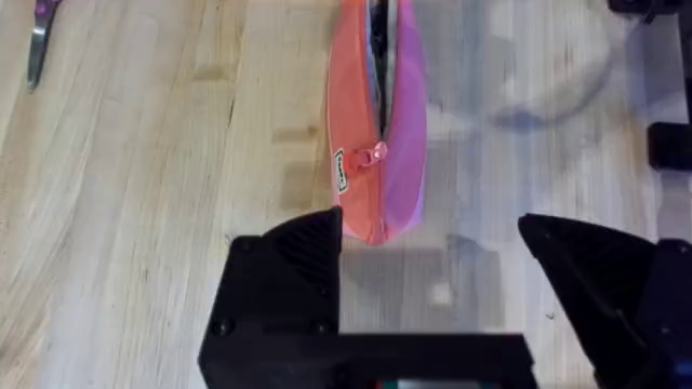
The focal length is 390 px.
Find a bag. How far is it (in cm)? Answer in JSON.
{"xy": [375, 82], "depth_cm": 30.7}
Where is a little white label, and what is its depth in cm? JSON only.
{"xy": [342, 179], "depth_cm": 32.2}
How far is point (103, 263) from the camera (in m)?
0.37
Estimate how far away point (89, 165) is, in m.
0.39
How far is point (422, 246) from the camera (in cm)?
36.4
